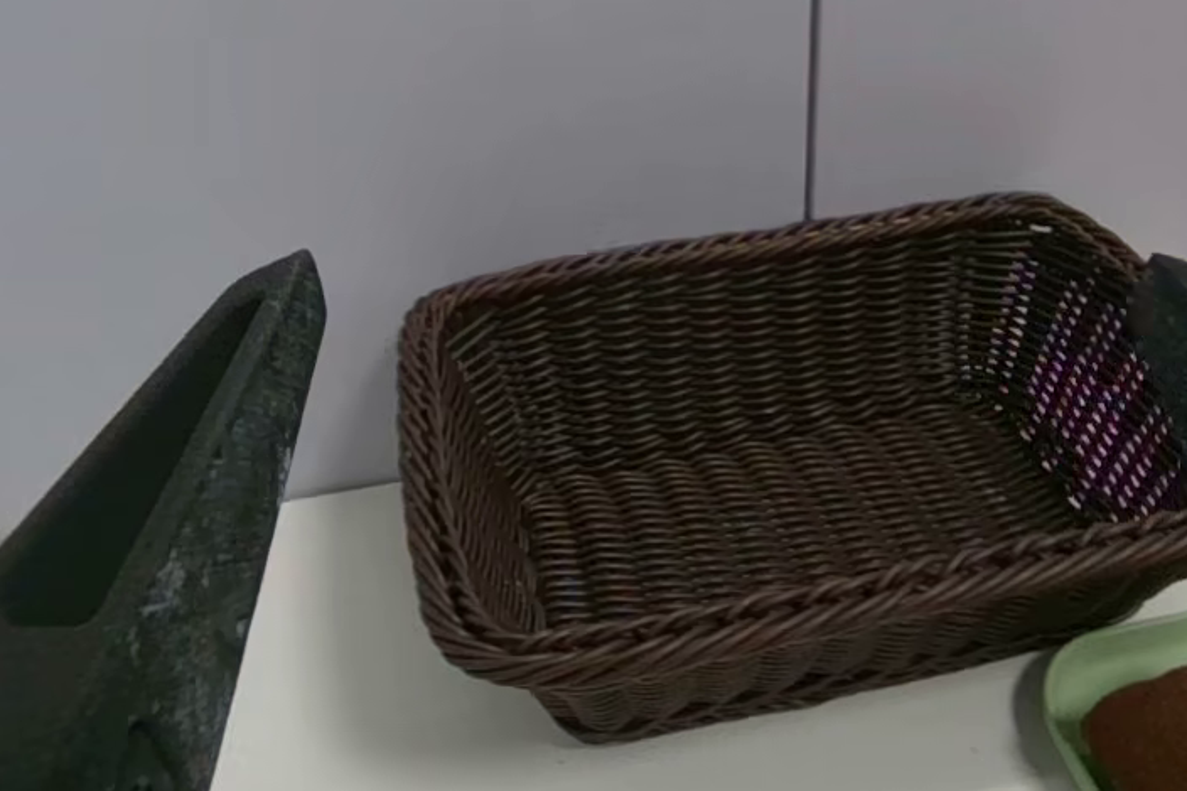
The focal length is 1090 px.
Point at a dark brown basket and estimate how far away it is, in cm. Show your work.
Pixel: (794, 484)
Opposite edges: (751, 234), (841, 694)
Apparent size = sqrt((841 - 751)**2 + (694 - 234)**2) = 469 px
Real size ~ 18.8 cm
Depth = focal length * real size / apparent size = 1090 * 18.8 / 469 = 43.7 cm
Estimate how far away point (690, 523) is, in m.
0.467
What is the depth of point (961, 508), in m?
0.467
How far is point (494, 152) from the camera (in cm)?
43.1
